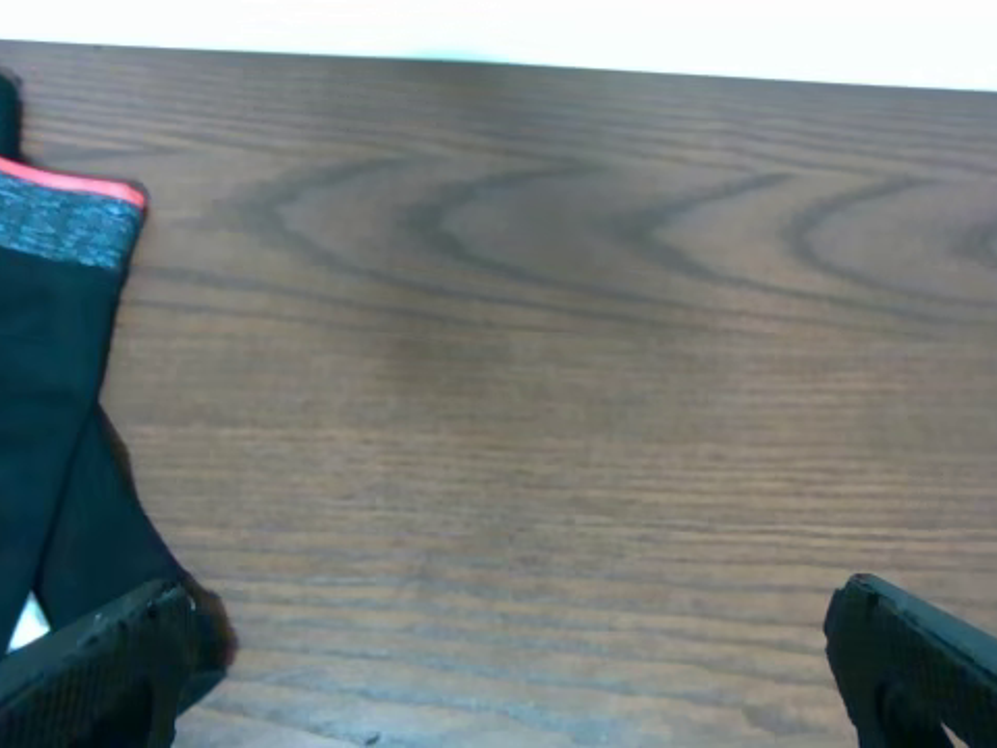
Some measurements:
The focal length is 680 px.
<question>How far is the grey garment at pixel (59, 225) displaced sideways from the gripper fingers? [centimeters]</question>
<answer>21.8 left</answer>
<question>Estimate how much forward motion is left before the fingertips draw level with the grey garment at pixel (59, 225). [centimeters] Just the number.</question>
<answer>24.7</answer>
